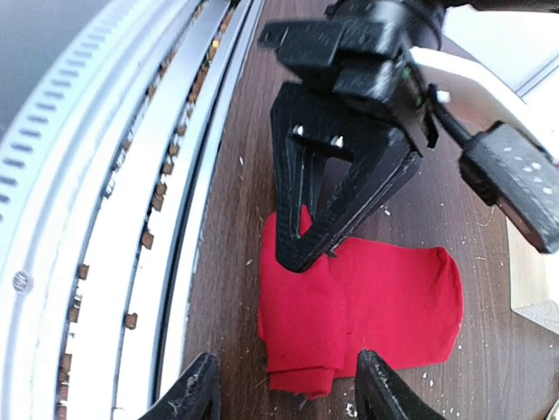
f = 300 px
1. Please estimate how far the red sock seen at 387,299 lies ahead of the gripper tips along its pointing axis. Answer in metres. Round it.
0.07 metres
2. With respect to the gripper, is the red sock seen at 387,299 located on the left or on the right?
Right
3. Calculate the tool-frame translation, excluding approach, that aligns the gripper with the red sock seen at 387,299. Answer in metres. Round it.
Right by 0.06 metres, down by 0.03 metres
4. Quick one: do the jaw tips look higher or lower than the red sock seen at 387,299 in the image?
Lower
